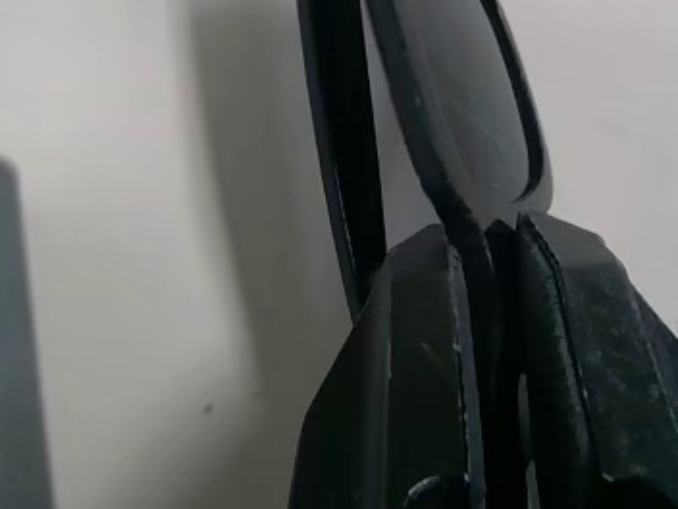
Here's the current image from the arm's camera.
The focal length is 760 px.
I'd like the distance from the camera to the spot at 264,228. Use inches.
5.0 inches
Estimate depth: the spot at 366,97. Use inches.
4.2 inches
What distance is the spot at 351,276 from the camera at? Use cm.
10.8 centimetres
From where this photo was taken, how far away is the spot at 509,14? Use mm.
134 millimetres
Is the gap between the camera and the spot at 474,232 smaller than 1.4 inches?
nope
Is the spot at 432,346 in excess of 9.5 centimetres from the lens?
nope
